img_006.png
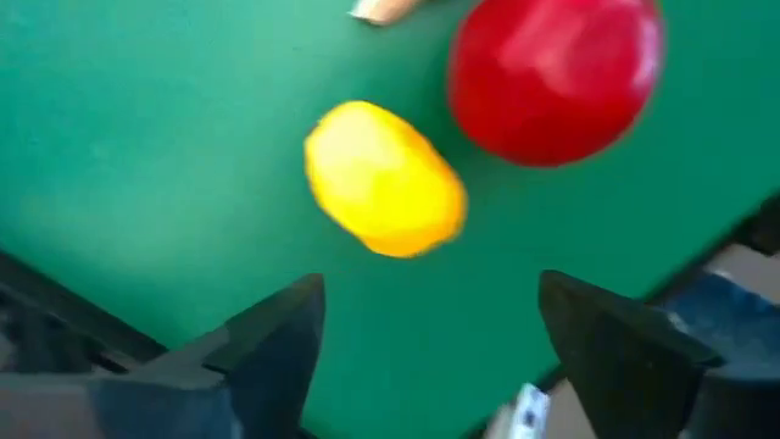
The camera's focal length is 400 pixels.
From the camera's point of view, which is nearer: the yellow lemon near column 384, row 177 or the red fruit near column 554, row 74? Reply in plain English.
That's the red fruit.
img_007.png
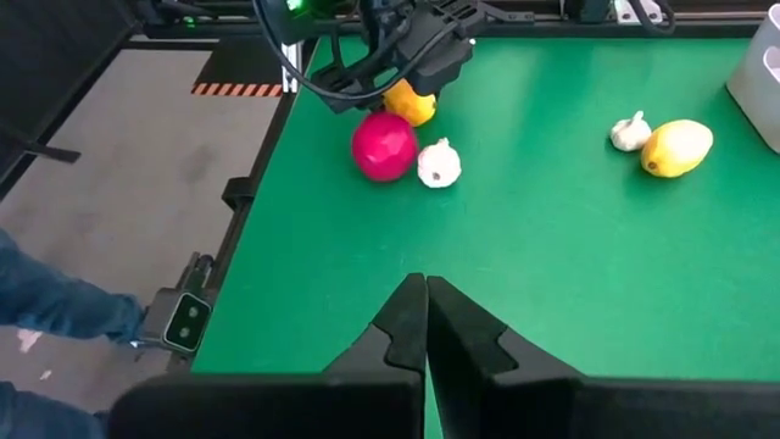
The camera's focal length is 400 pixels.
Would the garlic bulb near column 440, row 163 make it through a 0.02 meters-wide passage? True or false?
False
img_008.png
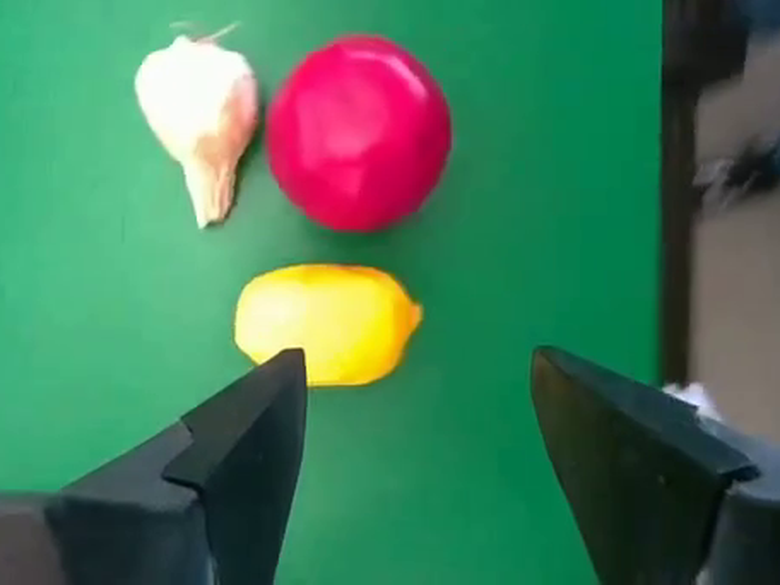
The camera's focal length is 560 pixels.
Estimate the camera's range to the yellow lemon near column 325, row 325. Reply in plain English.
Roughly 0.202 meters from the viewpoint.
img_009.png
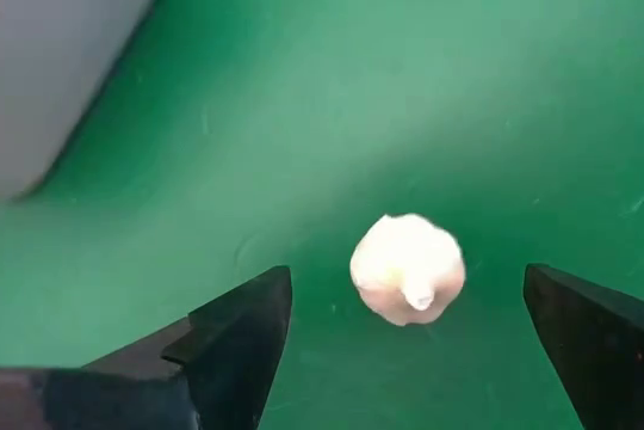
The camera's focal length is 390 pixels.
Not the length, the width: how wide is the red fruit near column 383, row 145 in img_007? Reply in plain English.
Maybe 0.064 meters.
